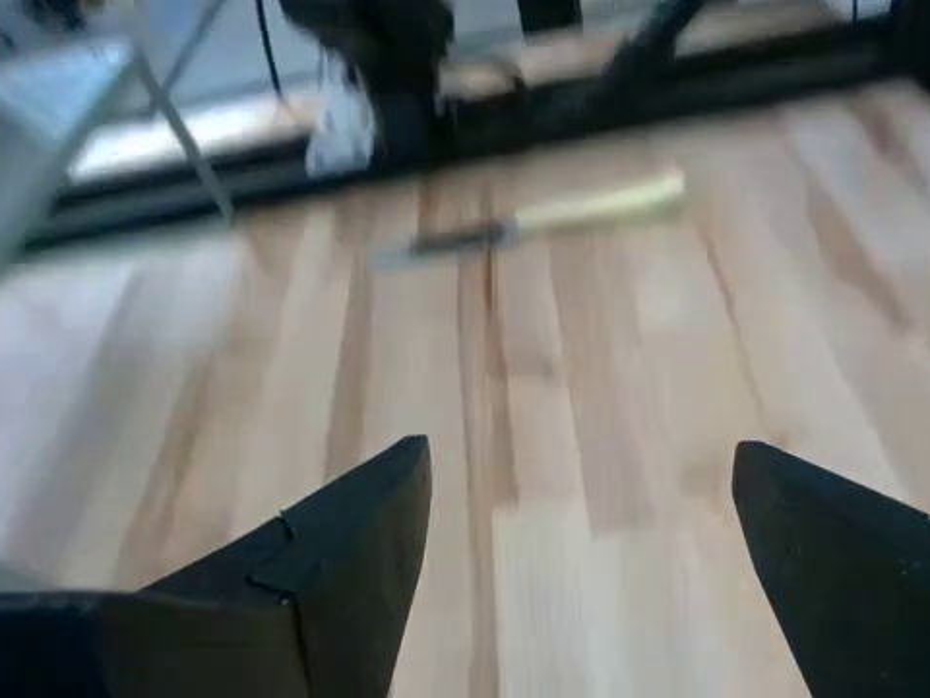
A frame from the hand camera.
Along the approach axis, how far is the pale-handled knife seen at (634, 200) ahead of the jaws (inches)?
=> 12.2
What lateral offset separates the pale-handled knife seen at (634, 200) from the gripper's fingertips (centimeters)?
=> right 5.7
